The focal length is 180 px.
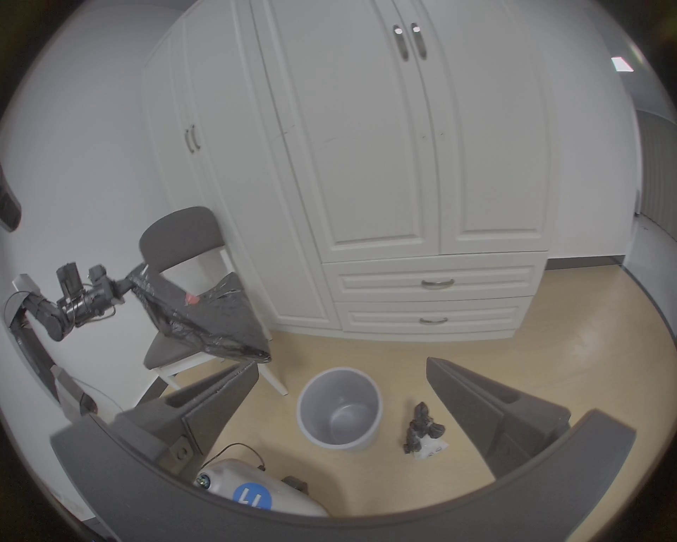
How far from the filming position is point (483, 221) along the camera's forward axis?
1.389ft

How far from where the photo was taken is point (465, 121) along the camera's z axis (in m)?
0.307

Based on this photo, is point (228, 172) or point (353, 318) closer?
point (228, 172)

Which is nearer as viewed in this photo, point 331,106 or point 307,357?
point 331,106

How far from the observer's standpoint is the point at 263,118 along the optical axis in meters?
0.420

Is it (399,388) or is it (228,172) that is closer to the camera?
(228,172)

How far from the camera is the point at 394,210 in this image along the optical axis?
489 mm

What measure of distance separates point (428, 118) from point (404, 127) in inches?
2.51

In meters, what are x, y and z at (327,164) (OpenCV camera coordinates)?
(-0.030, -0.299, 0.464)

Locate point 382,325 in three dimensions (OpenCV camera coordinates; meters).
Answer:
(0.185, 0.227, 0.750)

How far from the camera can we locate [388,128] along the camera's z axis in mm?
375

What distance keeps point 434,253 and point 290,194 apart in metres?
0.485

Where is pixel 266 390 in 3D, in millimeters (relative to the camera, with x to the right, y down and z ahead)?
(-331, 538, 708)

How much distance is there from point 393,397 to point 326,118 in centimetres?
92.4

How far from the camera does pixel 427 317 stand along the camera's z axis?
66.0 cm

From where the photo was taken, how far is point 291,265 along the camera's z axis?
70.3cm

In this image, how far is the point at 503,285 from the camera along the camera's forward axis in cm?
49.4

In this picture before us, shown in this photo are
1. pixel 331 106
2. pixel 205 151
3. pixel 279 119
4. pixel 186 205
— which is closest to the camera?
pixel 331 106

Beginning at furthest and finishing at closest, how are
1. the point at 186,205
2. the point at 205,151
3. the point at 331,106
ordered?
the point at 186,205, the point at 205,151, the point at 331,106

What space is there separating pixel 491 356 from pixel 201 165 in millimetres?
1422

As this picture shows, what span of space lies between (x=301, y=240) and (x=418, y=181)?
0.413 meters

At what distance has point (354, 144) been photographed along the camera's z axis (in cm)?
41.8

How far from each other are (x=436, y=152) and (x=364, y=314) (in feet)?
2.015
